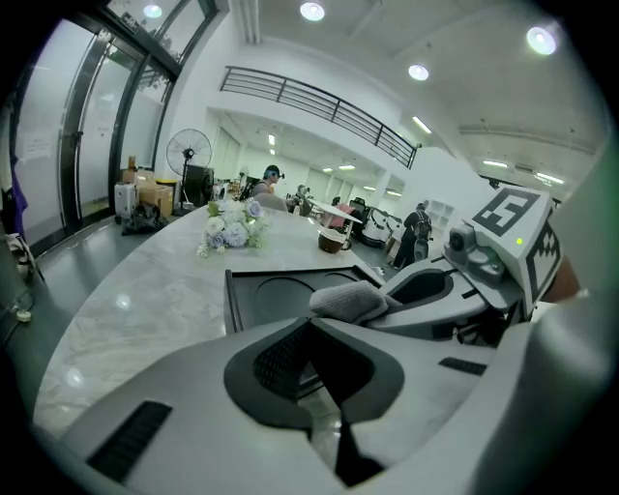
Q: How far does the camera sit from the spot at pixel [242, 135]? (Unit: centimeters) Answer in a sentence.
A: The spot at pixel [242, 135] appears at a camera distance of 393.7 cm.
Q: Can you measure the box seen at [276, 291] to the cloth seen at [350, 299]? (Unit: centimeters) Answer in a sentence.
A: Measured point to point, the box seen at [276, 291] and the cloth seen at [350, 299] are 9.5 cm apart.
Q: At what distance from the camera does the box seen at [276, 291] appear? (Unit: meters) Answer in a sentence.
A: Measured from the camera, the box seen at [276, 291] is 0.171 m away.
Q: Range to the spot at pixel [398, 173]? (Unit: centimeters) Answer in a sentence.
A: Relative to the camera, the spot at pixel [398, 173] sits at a depth of 371.2 cm.
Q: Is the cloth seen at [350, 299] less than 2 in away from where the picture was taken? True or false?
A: false
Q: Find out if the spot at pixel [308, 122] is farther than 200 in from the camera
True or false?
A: false
